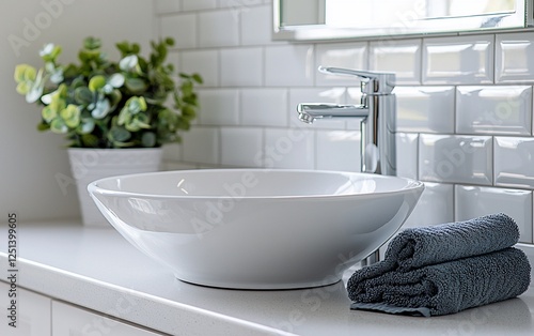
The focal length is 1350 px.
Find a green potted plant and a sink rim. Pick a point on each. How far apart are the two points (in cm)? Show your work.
Green potted plant: at (110, 108), depth: about 211.0 cm
Sink rim: at (253, 197), depth: about 156.3 cm
Difference across the image: about 26.2 cm
Depth difference = 211.0 - 156.3 = 54.7 cm
Total distance = sqrt(difference across the image^2 + depth difference^2) = sqrt(26.2^2 + 54.7^2) = 60.7 cm
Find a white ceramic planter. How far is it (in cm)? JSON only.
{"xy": [107, 168], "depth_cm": 212.5}
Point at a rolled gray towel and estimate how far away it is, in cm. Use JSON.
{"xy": [443, 284], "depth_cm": 152.3}
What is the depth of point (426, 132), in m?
1.86
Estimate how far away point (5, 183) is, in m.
2.18
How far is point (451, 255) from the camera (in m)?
1.56
